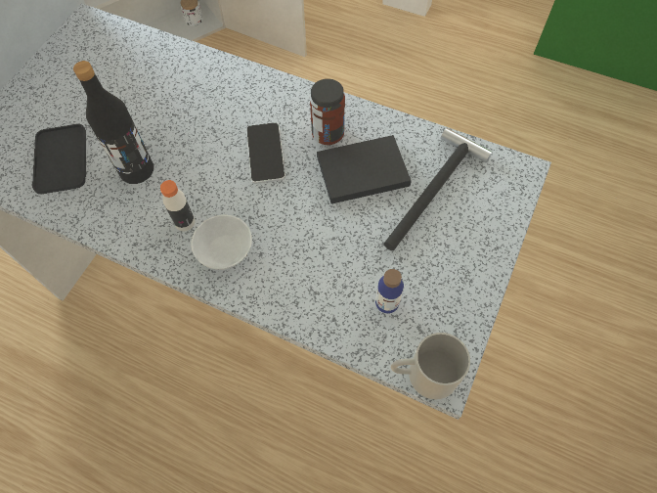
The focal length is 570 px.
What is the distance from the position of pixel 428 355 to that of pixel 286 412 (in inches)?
31.72

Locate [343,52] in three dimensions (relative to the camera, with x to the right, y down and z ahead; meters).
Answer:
(0.062, -0.810, 2.390)

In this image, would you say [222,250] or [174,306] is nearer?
[222,250]

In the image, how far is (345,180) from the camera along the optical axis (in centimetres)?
118.6

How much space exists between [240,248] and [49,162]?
489mm

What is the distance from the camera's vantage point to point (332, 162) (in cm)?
120.7

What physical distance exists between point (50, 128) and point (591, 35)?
76.07 inches

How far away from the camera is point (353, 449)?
1.665 meters

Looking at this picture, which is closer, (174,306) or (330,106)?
(330,106)

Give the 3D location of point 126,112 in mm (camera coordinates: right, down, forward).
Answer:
(-382, -254, 1071)

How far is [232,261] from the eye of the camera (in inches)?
44.16

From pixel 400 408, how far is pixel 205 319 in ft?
2.216

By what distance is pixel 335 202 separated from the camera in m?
1.185

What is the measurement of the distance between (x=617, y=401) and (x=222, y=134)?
137.9cm

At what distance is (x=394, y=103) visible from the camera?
226.0 cm

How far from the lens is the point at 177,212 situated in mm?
1096

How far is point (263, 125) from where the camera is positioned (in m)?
1.273

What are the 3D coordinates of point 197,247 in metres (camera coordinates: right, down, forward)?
(-0.258, 0.003, 1.115)

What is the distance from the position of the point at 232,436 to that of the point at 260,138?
91.6 cm

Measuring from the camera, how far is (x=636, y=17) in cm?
205.4
